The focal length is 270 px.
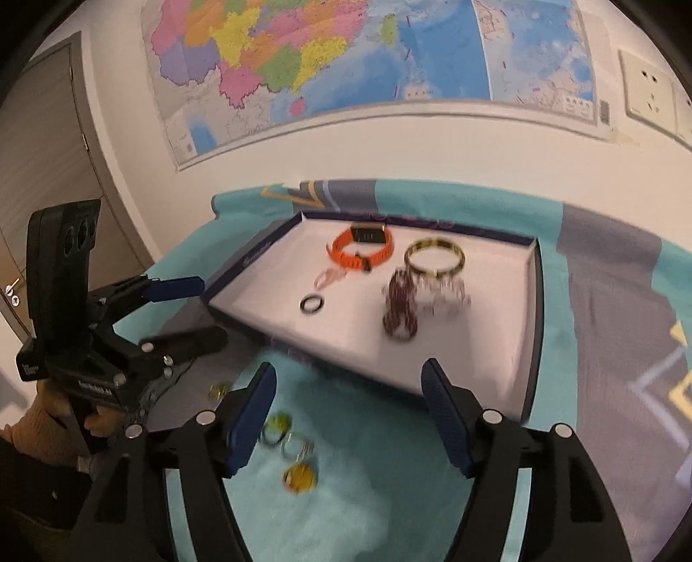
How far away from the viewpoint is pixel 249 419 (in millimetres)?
78

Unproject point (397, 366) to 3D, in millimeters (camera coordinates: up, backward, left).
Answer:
(-48, -182, -36)

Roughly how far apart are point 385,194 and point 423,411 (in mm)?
289

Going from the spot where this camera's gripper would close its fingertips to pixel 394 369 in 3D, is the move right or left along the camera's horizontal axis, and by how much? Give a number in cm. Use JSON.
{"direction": "right", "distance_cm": 3.2}

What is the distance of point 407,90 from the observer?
0.803 feet

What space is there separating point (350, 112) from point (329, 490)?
0.411 metres

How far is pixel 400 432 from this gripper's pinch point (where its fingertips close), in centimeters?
5.8

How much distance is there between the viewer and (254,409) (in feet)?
0.272

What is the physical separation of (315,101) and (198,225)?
60.4cm

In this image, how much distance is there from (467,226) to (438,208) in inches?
3.35

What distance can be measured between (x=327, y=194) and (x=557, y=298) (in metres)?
0.347

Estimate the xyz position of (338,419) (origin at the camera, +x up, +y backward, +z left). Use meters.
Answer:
(-0.079, -0.162, 0.005)

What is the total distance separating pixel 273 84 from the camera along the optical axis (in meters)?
0.311

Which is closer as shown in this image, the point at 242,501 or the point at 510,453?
the point at 510,453

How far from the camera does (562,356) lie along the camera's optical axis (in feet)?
0.485

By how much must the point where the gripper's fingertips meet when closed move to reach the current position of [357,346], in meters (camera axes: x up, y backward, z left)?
(-0.001, -0.073, -0.006)

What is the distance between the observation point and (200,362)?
224 millimetres

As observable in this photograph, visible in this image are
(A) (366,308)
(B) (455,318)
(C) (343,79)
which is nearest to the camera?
(B) (455,318)

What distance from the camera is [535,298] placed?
0.561 feet

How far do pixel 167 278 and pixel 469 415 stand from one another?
1.517 feet

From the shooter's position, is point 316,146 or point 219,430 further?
point 316,146

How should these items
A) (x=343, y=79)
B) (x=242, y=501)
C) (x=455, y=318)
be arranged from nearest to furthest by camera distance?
(x=242, y=501)
(x=455, y=318)
(x=343, y=79)

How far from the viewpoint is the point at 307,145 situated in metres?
0.372

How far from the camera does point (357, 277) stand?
10.33 inches

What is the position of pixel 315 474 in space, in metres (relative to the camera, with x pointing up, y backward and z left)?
(-0.107, -0.135, 0.020)

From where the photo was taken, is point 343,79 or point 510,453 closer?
point 510,453

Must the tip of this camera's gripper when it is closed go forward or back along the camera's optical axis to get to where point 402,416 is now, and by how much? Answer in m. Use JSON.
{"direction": "forward", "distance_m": 0.025}
